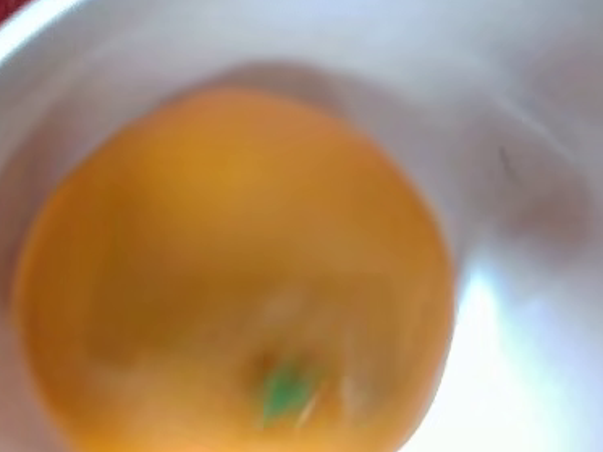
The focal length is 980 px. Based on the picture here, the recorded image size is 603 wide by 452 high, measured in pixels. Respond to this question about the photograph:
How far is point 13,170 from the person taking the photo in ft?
0.510

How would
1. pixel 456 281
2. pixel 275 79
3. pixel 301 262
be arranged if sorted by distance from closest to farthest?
pixel 301 262, pixel 275 79, pixel 456 281

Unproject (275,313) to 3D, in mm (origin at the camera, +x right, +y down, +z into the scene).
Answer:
(-4, 14, 158)

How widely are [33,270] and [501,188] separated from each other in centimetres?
9.5

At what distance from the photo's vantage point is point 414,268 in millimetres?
165

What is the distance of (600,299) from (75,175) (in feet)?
0.342

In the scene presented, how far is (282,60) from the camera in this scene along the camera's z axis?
17.9 cm

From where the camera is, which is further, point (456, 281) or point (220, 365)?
point (456, 281)

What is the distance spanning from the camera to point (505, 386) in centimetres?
21.0

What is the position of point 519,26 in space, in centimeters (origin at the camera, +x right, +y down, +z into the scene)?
(3.6, -3.3, 16.1)

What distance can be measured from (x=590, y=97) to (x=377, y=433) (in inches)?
2.67

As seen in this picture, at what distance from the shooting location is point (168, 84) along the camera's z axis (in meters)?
0.173

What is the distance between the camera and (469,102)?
0.189 meters

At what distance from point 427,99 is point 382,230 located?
0.039 meters

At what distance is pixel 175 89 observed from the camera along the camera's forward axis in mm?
175

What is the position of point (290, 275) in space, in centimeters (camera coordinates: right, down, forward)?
(-0.2, 0.8, 15.8)

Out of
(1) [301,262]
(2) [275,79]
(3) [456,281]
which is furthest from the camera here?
(3) [456,281]

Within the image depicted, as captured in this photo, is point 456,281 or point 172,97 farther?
point 456,281

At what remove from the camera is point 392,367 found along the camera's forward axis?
166mm

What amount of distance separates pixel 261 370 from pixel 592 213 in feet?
0.243

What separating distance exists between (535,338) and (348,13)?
82mm

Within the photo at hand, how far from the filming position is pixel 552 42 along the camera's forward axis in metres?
0.161

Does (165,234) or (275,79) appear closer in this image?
(165,234)
